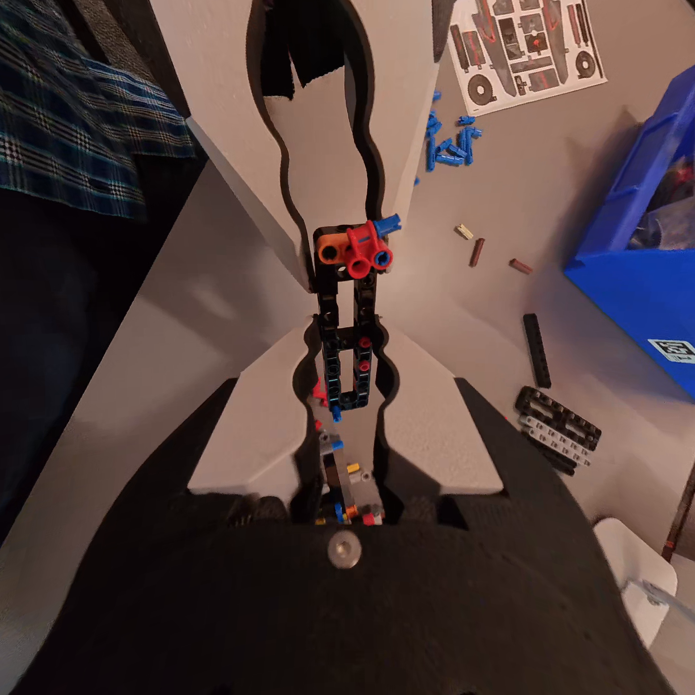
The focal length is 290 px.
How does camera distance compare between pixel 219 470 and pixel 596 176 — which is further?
pixel 596 176

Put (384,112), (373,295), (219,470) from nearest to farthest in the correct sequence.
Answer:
(219,470)
(384,112)
(373,295)

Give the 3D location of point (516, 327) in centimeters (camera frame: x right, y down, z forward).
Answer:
(15.3, -1.8, 26.5)

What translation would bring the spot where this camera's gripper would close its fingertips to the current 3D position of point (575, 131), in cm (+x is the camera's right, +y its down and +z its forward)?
(21.1, -18.6, 11.9)

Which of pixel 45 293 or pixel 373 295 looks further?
pixel 45 293

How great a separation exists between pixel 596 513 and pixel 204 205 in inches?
17.91

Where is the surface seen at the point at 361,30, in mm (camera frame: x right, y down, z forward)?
(4, -84, 77)

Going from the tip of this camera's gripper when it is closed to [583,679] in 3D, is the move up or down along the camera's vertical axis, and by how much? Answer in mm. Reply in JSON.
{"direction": "down", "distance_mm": 57}

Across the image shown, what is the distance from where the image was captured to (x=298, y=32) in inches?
3.67

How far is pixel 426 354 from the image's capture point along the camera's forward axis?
0.105m

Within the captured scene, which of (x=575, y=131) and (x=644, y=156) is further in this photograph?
(x=575, y=131)

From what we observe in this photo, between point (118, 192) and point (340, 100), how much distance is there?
0.540 feet

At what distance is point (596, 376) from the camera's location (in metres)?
0.294

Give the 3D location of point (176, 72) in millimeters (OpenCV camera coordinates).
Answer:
(-44, -71, 76)

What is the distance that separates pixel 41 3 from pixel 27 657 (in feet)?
1.359

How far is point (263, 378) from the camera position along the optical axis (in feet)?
0.303

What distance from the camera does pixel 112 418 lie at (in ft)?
0.598

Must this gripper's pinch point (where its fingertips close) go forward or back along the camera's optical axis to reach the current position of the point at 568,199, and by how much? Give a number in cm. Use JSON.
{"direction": "forward", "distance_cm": 12.1}

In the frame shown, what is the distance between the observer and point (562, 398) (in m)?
0.283

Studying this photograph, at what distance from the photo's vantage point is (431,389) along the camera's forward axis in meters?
0.089

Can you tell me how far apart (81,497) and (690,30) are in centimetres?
68.6

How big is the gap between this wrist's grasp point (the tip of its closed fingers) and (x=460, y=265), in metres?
0.144

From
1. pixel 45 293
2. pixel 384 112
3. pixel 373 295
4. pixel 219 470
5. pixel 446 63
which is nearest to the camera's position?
pixel 219 470

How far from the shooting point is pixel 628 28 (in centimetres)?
28.2

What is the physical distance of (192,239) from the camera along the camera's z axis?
190mm

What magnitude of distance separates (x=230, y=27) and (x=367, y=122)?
40 millimetres

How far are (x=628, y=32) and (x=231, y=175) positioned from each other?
442 mm
